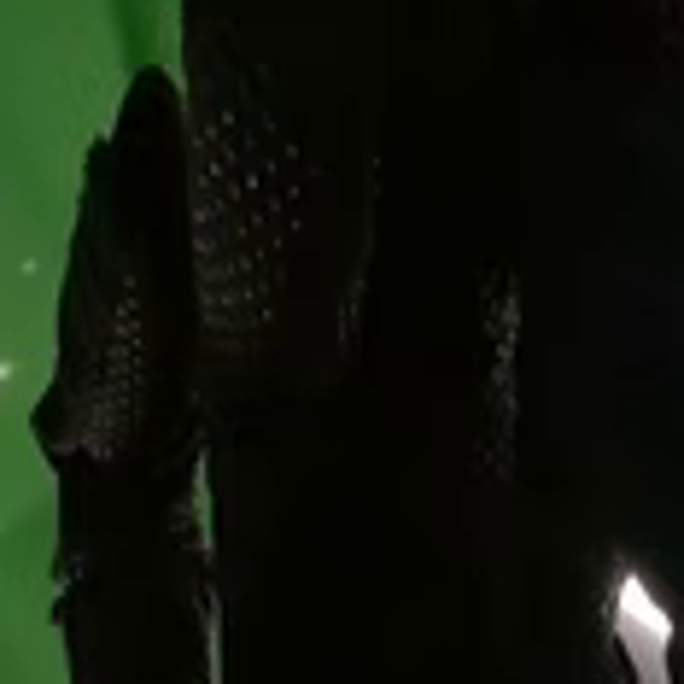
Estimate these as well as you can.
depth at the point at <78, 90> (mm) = 1170
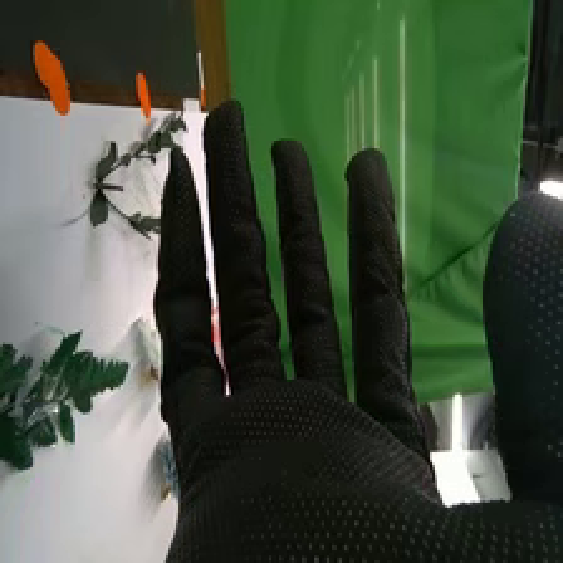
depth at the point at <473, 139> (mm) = 1243
